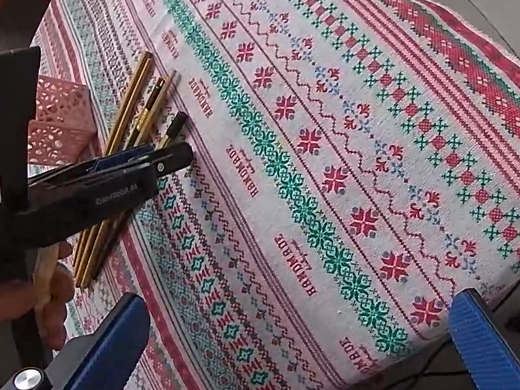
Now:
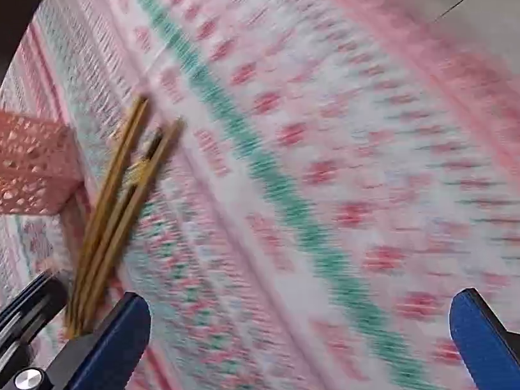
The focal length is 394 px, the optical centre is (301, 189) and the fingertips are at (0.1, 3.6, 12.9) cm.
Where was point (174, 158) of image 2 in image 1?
[172, 104]
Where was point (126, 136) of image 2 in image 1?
[131, 89]
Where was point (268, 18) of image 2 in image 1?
out of view
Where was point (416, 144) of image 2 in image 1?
[380, 91]
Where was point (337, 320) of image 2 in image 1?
[309, 251]
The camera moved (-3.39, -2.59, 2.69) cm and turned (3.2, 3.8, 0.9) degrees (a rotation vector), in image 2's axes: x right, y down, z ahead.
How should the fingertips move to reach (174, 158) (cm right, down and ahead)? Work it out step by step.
Match in image 1: (172, 104)
Lens distortion: too large to triangulate
Estimated depth ≈ 26.2 cm
Right of the camera ≈ -8.8 cm
Down from the camera ≈ -2.2 cm
From the fingertips = (right, down, depth) - fingertips = (-8.8, -2.2, 26.2) - (0.1, 3.6, 12.9) = (-8.9, -5.8, 13.3) cm
Between the fingers? no
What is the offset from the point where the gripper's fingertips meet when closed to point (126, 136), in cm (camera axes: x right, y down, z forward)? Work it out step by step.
Match in image 1: (131, 89)
Lens distortion: too large to triangulate
Estimated depth ≈ 28.6 cm
Right of the camera ≈ -13.8 cm
Down from the camera ≈ -4.2 cm
From the fingertips = (right, down, depth) - fingertips = (-13.8, -4.2, 28.6) - (0.1, 3.6, 12.9) = (-13.9, -7.8, 15.7) cm
Between the fingers? no
